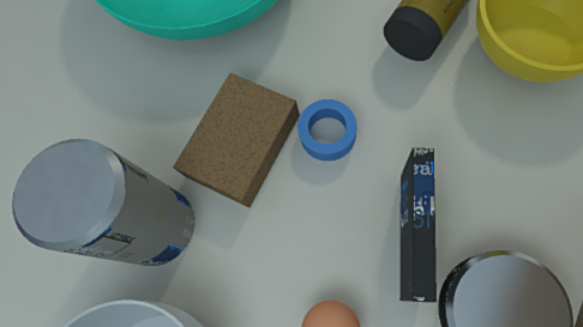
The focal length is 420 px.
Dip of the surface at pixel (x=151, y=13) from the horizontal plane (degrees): 27
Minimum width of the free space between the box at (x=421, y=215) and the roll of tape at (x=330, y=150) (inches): 1.9
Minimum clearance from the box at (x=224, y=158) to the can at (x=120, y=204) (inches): 0.6
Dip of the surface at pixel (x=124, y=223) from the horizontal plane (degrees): 90
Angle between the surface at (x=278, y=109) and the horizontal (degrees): 0
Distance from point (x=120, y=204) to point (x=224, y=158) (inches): 4.3
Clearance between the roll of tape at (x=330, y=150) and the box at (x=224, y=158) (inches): 0.2
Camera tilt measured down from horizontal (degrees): 70
